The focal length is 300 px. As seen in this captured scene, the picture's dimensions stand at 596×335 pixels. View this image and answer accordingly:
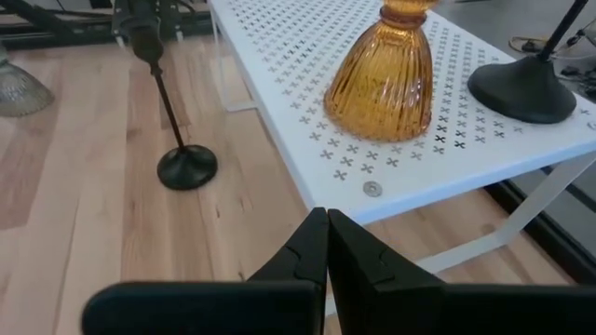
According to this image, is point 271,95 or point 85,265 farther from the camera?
point 85,265

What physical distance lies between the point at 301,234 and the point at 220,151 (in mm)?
317

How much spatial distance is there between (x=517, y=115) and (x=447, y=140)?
0.06 metres

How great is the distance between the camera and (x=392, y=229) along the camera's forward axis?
12.50 inches

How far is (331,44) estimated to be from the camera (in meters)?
0.26

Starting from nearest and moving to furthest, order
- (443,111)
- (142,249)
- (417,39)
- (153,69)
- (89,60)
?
1. (417,39)
2. (443,111)
3. (153,69)
4. (142,249)
5. (89,60)

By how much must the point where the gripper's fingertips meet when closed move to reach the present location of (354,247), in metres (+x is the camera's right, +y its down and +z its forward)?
(0.003, 0.001, -0.034)

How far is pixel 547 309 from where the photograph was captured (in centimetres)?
3.7

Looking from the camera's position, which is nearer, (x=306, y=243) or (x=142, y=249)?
(x=306, y=243)

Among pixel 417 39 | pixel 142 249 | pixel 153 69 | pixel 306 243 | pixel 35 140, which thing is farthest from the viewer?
pixel 35 140

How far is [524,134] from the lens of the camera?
0.617 feet

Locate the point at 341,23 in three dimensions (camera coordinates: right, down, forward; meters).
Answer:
(0.040, -0.138, 0.287)

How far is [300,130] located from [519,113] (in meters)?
0.14

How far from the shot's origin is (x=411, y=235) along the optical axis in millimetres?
313

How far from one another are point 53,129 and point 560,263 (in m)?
0.60

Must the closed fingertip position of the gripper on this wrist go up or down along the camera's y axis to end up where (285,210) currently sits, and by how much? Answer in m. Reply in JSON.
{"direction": "down", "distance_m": 0.026}

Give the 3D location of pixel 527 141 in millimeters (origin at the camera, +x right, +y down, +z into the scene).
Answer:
(139, -17, 183)

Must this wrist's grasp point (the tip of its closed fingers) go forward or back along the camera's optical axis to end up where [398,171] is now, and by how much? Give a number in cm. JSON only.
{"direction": "forward", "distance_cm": 5.1}

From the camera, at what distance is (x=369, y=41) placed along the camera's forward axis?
16.9cm

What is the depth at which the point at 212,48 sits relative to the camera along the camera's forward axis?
0.57 m

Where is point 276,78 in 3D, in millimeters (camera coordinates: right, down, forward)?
(-16, -64, 215)

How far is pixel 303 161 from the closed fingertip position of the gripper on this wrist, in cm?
5.7

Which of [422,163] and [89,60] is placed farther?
[89,60]

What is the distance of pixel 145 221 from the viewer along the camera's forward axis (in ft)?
1.01

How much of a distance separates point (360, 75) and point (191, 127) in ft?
0.98

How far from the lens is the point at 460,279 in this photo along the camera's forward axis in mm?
284

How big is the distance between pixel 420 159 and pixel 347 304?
0.371 feet
